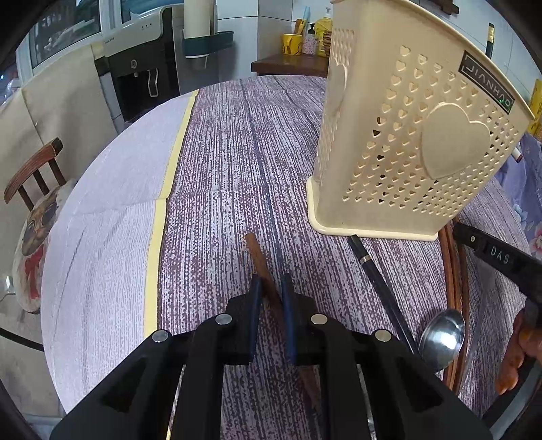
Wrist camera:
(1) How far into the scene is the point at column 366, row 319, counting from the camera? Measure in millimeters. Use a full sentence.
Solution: The distance from the camera to the point at column 366, row 319 is 116 millimeters.
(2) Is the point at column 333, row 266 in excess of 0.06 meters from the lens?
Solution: yes
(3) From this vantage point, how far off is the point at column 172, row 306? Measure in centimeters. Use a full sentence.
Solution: The camera sees the point at column 172, row 306 at a depth of 11.6 centimeters.
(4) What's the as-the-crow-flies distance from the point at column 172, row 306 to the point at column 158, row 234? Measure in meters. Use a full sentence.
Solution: In the real scene, the point at column 172, row 306 and the point at column 158, row 234 are separated by 0.059 meters, point to point.
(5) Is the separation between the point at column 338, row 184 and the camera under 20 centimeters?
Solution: yes
